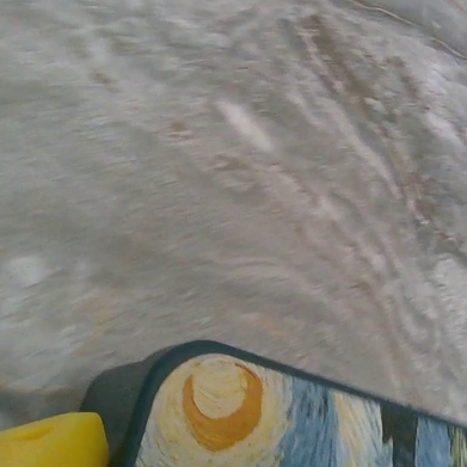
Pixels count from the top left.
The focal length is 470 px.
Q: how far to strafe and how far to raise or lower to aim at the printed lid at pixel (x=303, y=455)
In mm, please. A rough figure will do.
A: Right by 2 millimeters, then down by 20 millimeters.
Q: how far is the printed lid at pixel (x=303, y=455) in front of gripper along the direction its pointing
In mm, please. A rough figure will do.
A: 13 millimeters.
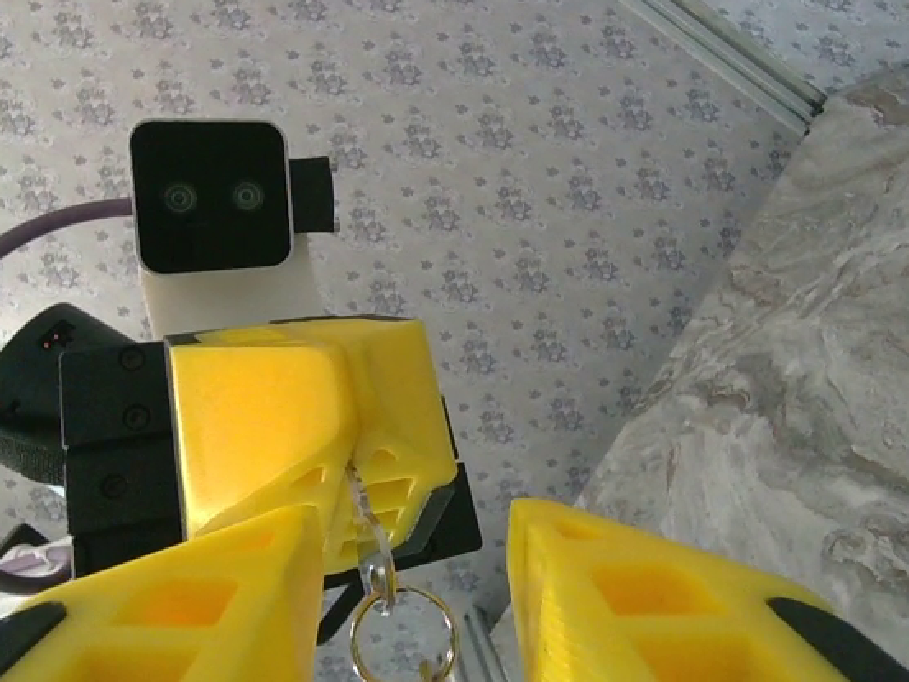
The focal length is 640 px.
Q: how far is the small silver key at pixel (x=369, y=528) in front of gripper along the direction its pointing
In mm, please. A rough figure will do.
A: 9 millimeters.
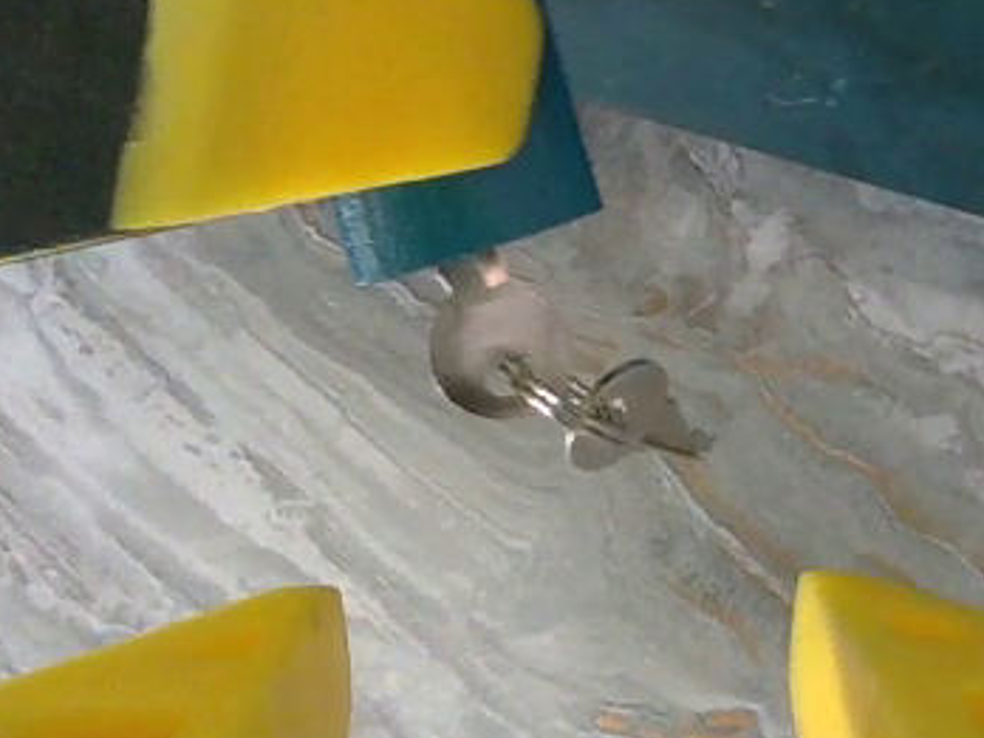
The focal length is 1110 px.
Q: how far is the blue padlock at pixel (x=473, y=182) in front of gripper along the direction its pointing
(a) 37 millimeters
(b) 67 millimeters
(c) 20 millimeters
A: c
